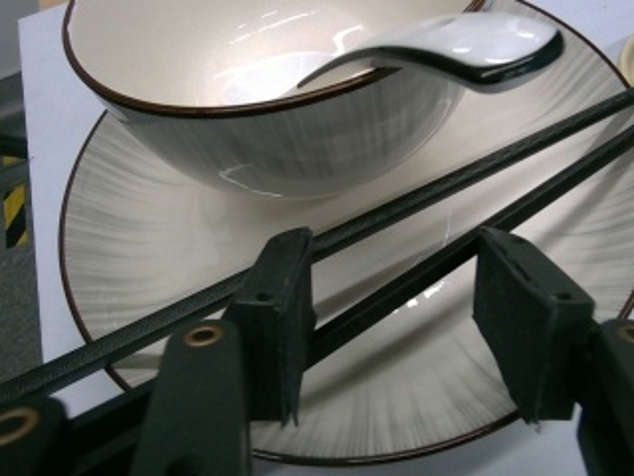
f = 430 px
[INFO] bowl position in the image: column 268, row 110
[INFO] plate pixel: column 563, row 213
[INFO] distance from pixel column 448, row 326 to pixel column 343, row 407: 3.8 centimeters
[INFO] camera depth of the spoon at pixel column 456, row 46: 6.4 centimeters
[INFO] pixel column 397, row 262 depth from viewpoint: 13.7 centimeters
